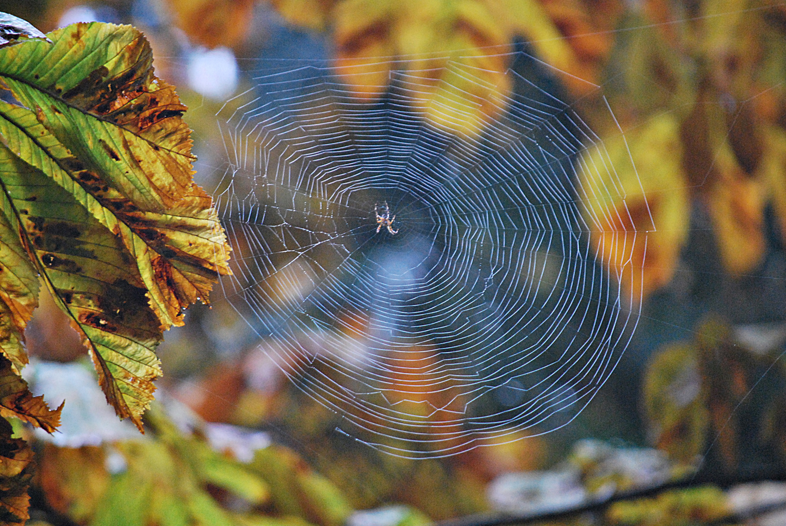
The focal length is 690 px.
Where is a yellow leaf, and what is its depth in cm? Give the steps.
Pixel: (637, 205)
Edges: (634, 302), (637, 128)
Apparent size = sqrt((637 - 634)**2 + (302 - 128)**2) = 174 px
Actual size ~ 13.0 cm
Depth = focal length * actual size / apparent size = 690 * 13.0 / 174 = 51.6 cm
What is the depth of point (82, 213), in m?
0.209
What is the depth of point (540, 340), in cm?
61.6
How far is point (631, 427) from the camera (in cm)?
67.3
